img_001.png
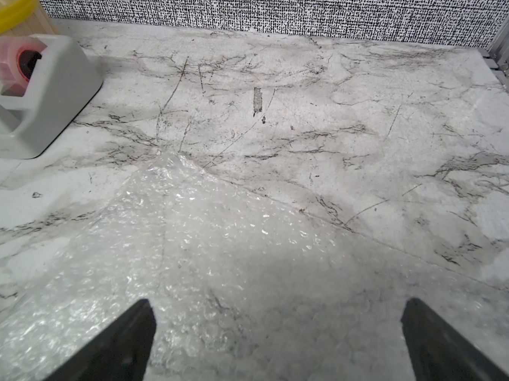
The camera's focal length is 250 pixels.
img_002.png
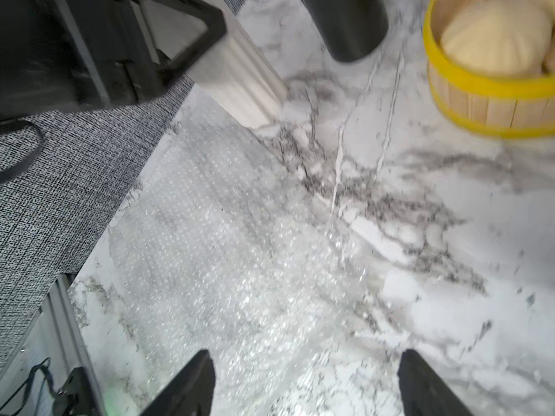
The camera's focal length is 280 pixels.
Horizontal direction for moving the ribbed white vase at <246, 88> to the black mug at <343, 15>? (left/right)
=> right
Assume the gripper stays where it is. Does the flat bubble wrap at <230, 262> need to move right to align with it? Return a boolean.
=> true
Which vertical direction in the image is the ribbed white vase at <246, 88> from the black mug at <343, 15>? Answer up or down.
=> down
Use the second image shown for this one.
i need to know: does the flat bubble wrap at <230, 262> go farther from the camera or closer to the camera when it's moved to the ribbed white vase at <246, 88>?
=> closer
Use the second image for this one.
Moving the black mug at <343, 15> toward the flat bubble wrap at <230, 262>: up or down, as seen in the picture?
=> down
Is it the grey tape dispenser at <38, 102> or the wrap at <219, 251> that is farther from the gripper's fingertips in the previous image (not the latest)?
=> the grey tape dispenser
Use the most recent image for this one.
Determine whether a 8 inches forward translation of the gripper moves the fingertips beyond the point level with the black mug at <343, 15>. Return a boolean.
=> false
